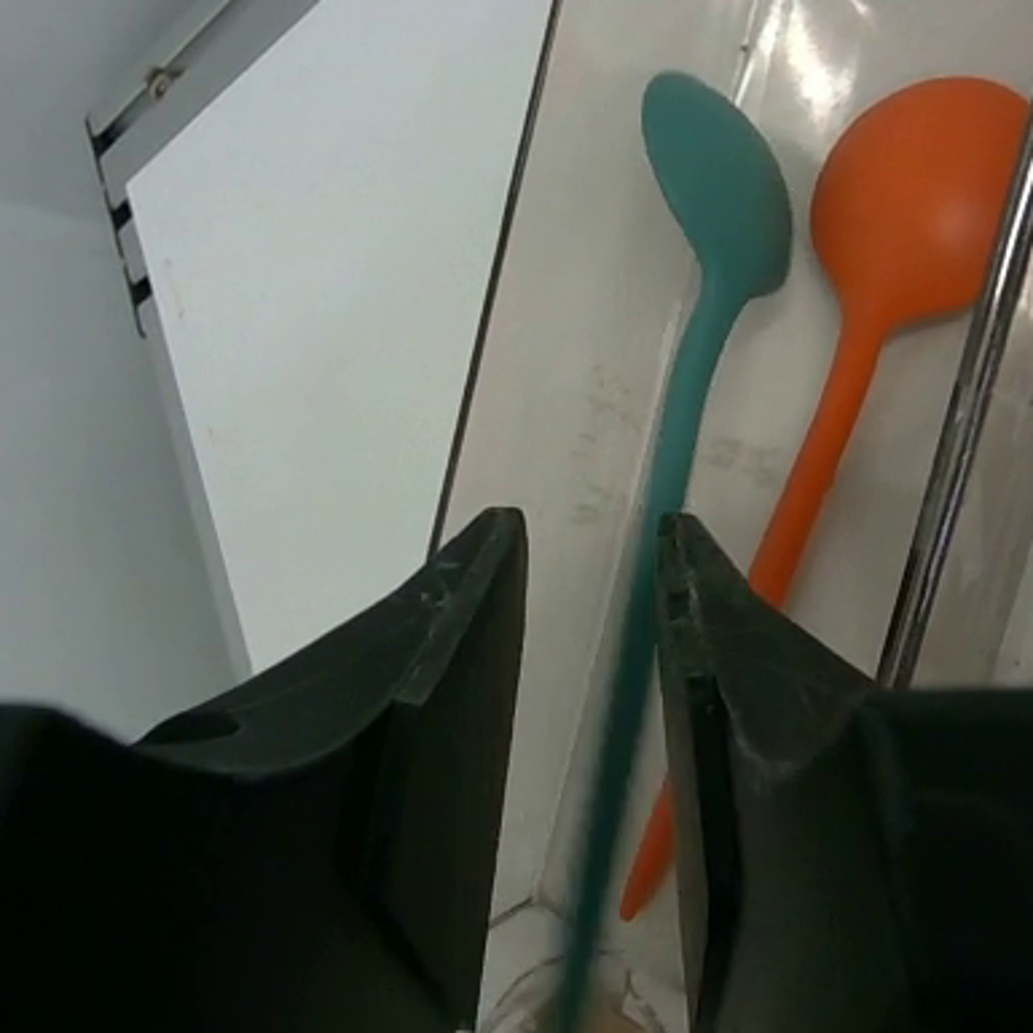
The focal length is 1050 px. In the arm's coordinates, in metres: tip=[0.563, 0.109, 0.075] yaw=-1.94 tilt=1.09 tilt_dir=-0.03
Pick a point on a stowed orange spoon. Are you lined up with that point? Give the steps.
Stowed orange spoon: at (908, 194)
Going straight down, the gripper lands at: (764, 533)
Gap right in the image ≈ 0.032 m
Gap up in the image ≈ 0.059 m
Image right, in the arm's axes = (cos(yaw), sin(yaw)) = (cos(-1.94), sin(-1.94)) = (-0.361, -0.933)
Image up, in the arm's axes = (-sin(yaw), cos(yaw)) = (0.933, -0.361)
Move = gap right * image right + gap up * image up = 0.032 * (-0.361, -0.933) + 0.059 * (0.933, -0.361) = (0.043, -0.051) m
New position = tip + move = (0.563, 0.109) + (0.043, -0.051) = (0.606, 0.058) m
Length of the move = sqrt(0.043^2 + (-0.051)^2) = 0.067 m
Lined up (within 0.02 m)? 0.067 >= 0.02, so no
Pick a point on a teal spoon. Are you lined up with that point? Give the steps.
Teal spoon: at (717, 173)
Going straight down, the gripper lands at: (764, 533)
Gap right in the image ≈ 0.001 m
Gap up in the image ≈ 0.065 m
Image right, in the arm's axes = (cos(yaw), sin(yaw)) = (cos(-1.94), sin(-1.94)) = (-0.361, -0.933)
Image up, in the arm's axes = (-sin(yaw), cos(yaw)) = (0.933, -0.361)
Move = gap right * image right + gap up * image up = 0.001 * (-0.361, -0.933) + 0.065 * (0.933, -0.361) = (0.060, -0.024) m
New position = tip + move = (0.563, 0.109) + (0.060, -0.024) = (0.623, 0.085) m
Length of the move = sqrt(0.060^2 + (-0.024)^2) = 0.065 m
Lined up (within 0.02 m)? 0.065 >= 0.02, so no
